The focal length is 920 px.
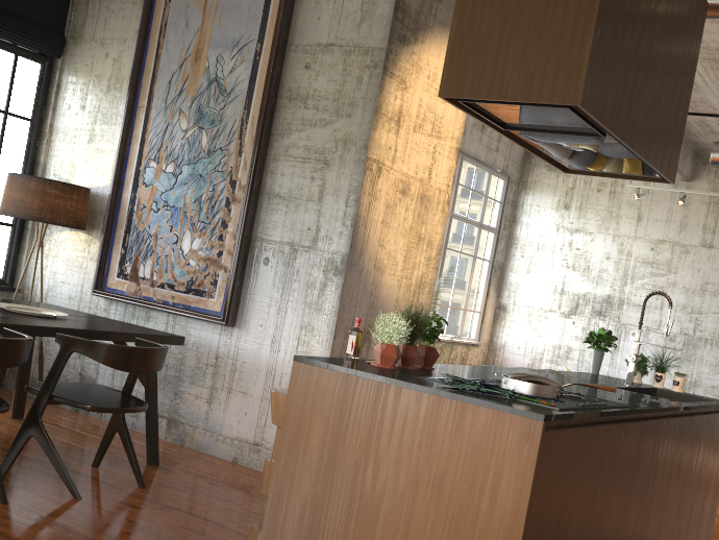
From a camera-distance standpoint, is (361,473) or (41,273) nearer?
(361,473)

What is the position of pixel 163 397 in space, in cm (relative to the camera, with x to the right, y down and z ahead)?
(-172, 112, 819)

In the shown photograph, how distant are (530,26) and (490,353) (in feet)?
49.7

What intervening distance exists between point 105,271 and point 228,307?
5.13ft

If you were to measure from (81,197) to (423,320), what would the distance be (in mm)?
4844

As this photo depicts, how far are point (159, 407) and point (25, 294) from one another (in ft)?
6.92

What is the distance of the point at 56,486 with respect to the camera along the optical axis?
6.05 metres

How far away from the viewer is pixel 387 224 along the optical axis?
7737 millimetres

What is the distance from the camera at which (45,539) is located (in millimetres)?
4965

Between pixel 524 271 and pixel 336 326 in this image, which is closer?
pixel 336 326

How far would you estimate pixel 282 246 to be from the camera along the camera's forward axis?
302 inches

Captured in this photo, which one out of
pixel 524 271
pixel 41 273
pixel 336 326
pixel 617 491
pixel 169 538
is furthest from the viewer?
pixel 524 271

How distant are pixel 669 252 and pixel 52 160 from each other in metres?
11.7

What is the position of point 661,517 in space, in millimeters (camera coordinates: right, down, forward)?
(1868, 1533, 5564)

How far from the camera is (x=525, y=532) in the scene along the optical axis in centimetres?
360

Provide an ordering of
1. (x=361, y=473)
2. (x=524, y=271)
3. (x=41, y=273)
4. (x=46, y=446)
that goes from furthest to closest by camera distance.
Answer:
(x=524, y=271) → (x=41, y=273) → (x=46, y=446) → (x=361, y=473)

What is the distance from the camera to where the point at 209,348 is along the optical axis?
7.97 m

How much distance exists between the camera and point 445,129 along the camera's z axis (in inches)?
328

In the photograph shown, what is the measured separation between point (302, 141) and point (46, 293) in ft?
10.5

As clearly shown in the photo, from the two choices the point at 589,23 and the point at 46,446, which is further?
the point at 46,446

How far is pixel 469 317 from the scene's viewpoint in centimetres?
1794

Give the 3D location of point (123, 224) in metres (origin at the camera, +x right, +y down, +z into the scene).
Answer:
(-2.14, -0.41, 8.59)

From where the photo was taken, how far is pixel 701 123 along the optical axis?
14840mm
